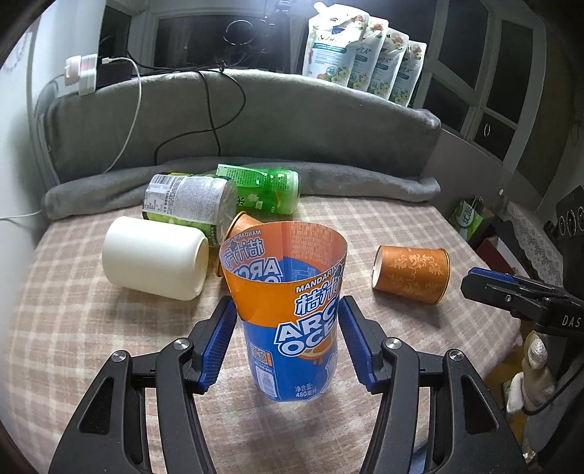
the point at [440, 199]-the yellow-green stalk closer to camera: no yellow-green stalk in this image
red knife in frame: no
the point at [347, 287] depth from viewpoint: 25 cm
the point at [368, 178] depth from viewpoint: 39 cm
